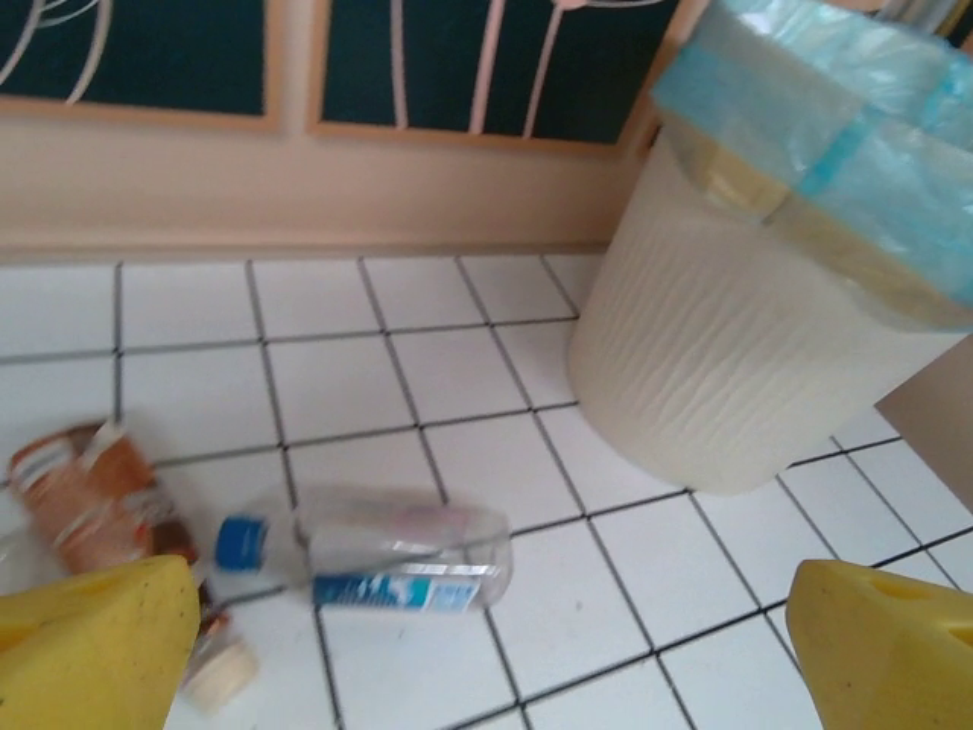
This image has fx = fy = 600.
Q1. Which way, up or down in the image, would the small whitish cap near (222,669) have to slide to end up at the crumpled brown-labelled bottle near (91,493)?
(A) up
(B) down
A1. A

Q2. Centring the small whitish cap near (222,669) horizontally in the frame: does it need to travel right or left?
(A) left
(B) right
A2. B

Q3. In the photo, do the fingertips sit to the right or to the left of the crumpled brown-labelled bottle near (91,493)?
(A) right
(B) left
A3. A

